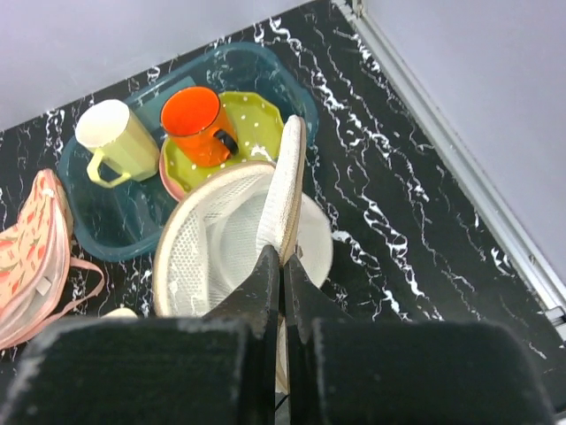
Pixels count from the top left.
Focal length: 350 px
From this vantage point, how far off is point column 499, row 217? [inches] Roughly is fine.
18in.

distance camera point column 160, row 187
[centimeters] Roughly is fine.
56cm.

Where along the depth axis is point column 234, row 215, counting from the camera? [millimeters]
196mm.

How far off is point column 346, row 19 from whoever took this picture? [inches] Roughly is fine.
25in.

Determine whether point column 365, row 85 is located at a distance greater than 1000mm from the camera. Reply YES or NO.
NO.

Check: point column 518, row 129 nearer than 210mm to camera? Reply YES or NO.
NO.

